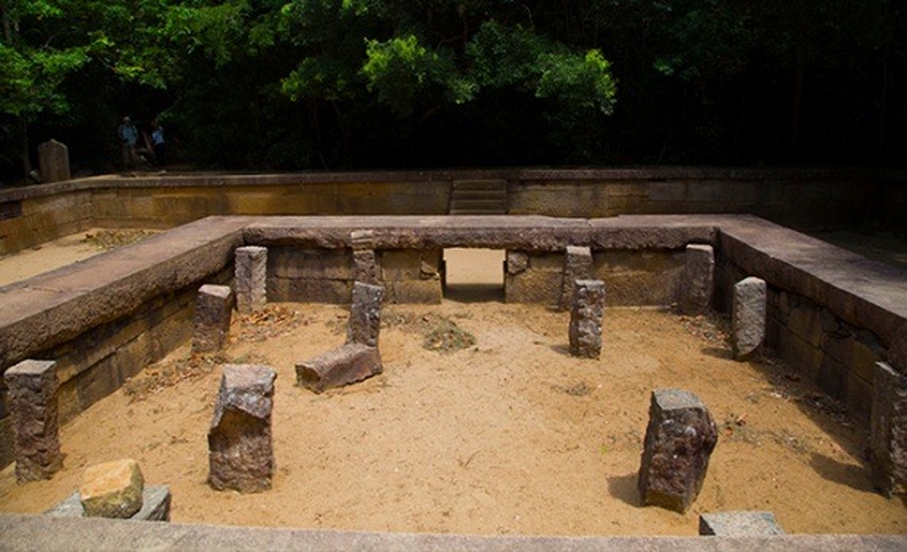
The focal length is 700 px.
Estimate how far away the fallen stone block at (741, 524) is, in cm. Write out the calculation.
Edges: (698, 526), (781, 526)
True size: about 35.7 cm
Apparent size = 781 - 698 = 83 px
Distance = focal length * true size / apparent size = 700 * 35.7 / 83 = 301.1 cm
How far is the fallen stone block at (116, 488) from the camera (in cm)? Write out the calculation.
Edges: (79, 487), (144, 487)
True size: about 30.9 cm
Apparent size = 144 - 79 = 65 px
Distance = focal length * true size / apparent size = 700 * 30.9 / 65 = 332.8 cm
